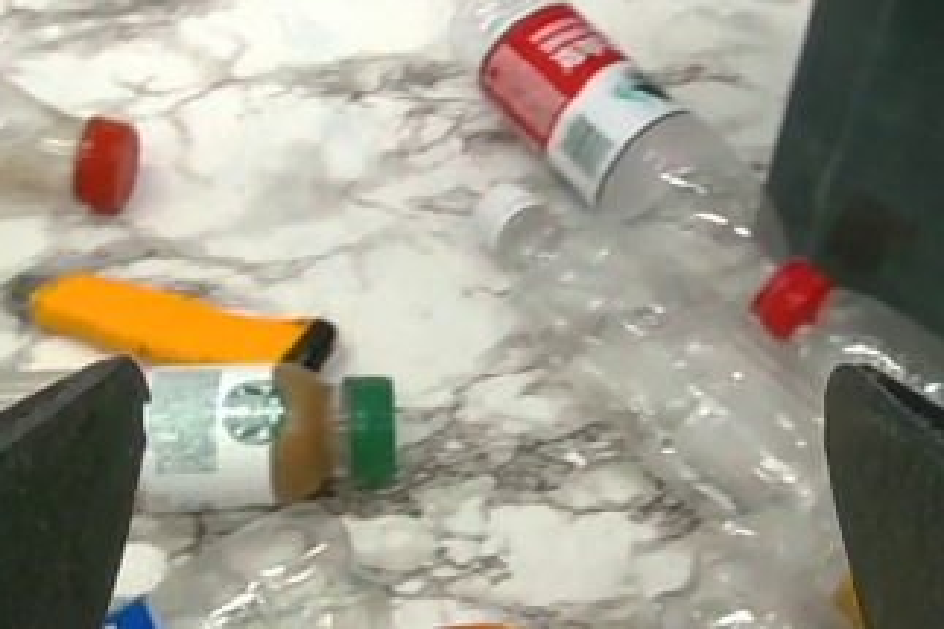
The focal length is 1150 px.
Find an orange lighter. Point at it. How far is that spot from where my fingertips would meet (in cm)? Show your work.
Where the fingertips would meet: pixel (483, 391), depth ≈ 14.9 cm
Orange lighter: pixel (162, 317), depth ≈ 46.7 cm
Forward = object depth - fingertip depth = 46.7 - 14.9 = 31.8 cm
Right of the fingertips ≈ -14.6 cm
Down from the fingertips ≈ 1.0 cm
Straight-line distance = √(forward² + right² + down²) = √(31.8² + (-14.6)² + 1.0²) = 35.0 cm
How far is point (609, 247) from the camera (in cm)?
53.6
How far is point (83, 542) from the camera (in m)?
0.13
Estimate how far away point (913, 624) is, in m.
0.12
